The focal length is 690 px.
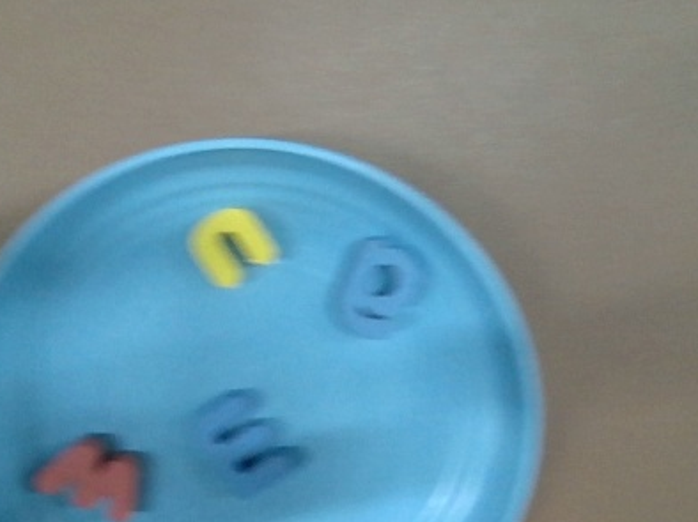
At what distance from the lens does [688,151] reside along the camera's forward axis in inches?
9.87

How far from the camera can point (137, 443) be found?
24.4 centimetres

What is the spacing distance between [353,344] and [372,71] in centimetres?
9.5

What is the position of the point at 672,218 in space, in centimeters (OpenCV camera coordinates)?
(11.7, -1.5, 25.4)

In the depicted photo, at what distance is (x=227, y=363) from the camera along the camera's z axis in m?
0.24

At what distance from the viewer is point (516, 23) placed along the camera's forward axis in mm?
240

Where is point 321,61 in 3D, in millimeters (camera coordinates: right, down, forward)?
(-10, -68, 237)

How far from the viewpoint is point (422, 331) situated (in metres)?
0.24

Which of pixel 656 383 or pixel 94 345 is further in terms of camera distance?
pixel 656 383

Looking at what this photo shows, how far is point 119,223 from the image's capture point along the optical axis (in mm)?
228

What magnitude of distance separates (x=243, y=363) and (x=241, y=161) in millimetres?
72

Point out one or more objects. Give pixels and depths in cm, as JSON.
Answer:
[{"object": "blue plate", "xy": [103, 333], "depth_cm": 23.7}, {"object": "red letter", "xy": [93, 480], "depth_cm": 23.9}]

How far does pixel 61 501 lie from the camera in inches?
9.44

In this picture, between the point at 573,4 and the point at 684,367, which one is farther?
the point at 684,367

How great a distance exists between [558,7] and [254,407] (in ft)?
0.57

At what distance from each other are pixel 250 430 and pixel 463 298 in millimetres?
89

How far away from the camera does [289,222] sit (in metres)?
0.24
